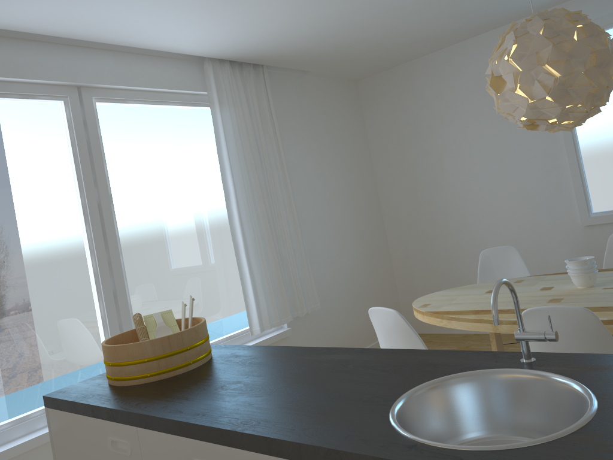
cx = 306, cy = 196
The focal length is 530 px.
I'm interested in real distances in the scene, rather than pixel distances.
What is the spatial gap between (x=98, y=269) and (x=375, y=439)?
2611 mm

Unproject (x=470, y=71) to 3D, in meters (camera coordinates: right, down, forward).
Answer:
(1.49, -1.14, 4.84)

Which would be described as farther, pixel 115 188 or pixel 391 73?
pixel 391 73

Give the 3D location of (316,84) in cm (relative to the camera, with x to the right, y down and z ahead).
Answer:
(9, -108, 509)

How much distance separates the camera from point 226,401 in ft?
4.67

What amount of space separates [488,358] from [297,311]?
296cm

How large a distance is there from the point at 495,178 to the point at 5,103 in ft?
12.7

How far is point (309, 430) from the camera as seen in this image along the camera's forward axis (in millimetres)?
1124

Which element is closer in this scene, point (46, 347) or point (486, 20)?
point (46, 347)

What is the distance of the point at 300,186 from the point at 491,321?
2369 millimetres

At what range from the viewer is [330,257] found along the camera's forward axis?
481cm

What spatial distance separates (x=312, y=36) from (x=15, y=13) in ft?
6.53

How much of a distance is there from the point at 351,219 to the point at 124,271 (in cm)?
240

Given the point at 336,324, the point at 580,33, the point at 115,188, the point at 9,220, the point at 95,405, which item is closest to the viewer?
the point at 95,405

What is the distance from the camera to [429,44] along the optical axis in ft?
15.5

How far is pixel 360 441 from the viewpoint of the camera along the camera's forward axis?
1.02 m

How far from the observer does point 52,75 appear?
3.15 metres

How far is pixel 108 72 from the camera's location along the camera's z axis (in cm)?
343

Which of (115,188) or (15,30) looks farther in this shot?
(115,188)

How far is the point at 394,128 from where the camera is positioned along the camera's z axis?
212 inches

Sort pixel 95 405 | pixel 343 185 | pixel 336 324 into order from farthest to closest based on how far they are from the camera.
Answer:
pixel 343 185, pixel 336 324, pixel 95 405

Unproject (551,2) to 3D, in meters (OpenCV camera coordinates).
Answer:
(1.95, -1.54, 4.22)

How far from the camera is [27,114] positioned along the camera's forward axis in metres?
3.09
